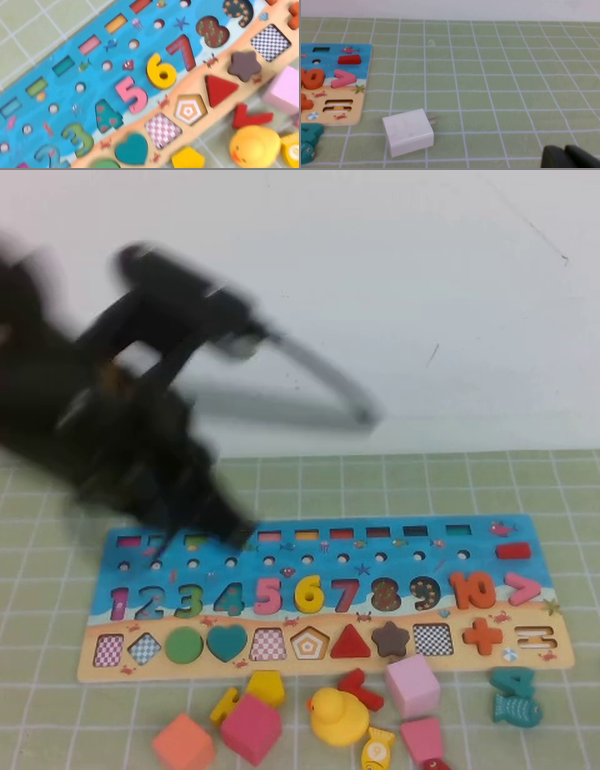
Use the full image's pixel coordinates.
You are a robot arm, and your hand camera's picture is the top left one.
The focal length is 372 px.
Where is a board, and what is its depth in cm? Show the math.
Location: (66, 100)
Edge pixels: (106, 10), (201, 132)
Size in the image = sqrt((201 - 106)**2 + (132 - 10)**2) = 155 px
Physical size ~ 18.9 cm
Depth = focal length * physical size / size in the image = 372 * 18.9 / 155 = 45.4 cm
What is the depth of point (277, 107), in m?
0.422
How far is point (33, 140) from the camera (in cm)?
43.6
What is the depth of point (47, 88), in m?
0.446
